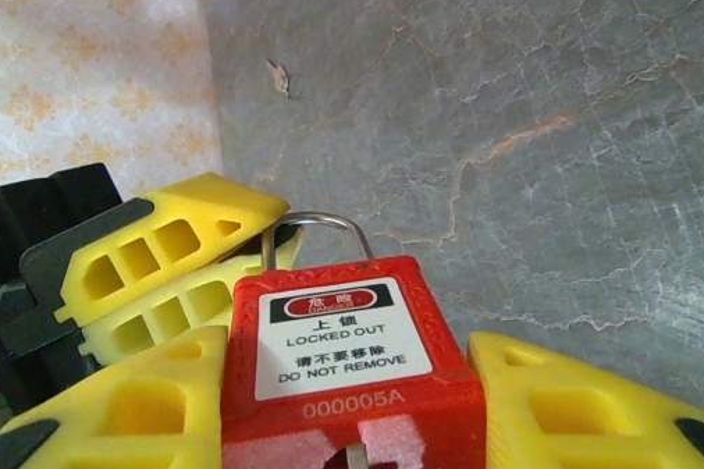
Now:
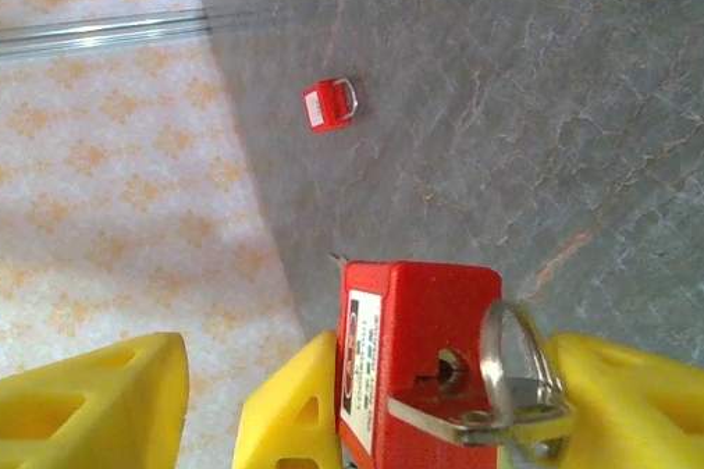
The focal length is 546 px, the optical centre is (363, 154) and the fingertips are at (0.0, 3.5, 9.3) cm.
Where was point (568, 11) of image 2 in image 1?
out of view
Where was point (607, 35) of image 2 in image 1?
out of view
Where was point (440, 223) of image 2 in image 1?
[403, 61]
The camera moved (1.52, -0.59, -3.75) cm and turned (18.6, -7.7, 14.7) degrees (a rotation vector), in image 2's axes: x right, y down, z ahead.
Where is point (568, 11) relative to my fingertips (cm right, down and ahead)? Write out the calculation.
In image 1: out of view, so can't triangulate
Depth by eye ≈ 22.4 cm
Right of the camera = (x - centre x) * depth / focal length = (568 - 363) * 22.4 / 546 = 8.4 cm
Down from the camera = (y - centre y) * depth / focal length = (11 - 154) * 22.4 / 546 = -5.9 cm
From the fingertips = (right, down, depth) - fingertips = (8.4, -5.9, 22.4) - (0.0, 3.5, 9.3) = (8.4, -9.4, 13.1) cm
Between the fingers? no
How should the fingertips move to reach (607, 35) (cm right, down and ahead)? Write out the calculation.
In image 1: out of view, so can't triangulate
Depth by eye ≈ 20.9 cm
Right of the camera = (x - centre x) * depth / focal length = (607 - 363) * 20.9 / 546 = 9.3 cm
Down from the camera = (y - centre y) * depth / focal length = (35 - 154) * 20.9 / 546 = -4.6 cm
From the fingertips = (right, down, depth) - fingertips = (9.3, -4.6, 20.9) - (0.0, 3.5, 9.3) = (9.3, -8.1, 11.6) cm
Between the fingers? no
